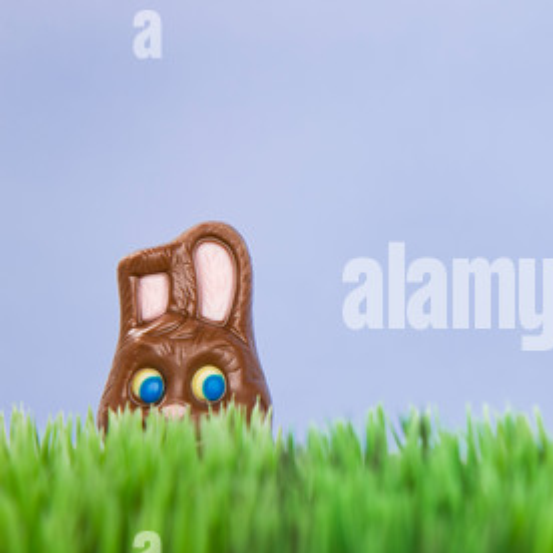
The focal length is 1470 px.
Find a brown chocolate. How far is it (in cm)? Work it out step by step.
Position in the image: (187, 327)
Edge pixels: (169, 415), (209, 223)
Apparent size = sqrt((209 - 169)^2 + (415 - 223)^2) = 196 px
Actual size: about 7.5 cm
Depth = focal length * actual size / apparent size = 1470 * 7.5 / 196 = 56.2 cm
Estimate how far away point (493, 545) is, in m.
0.326
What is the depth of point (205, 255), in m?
0.563
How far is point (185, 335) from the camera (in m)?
0.558
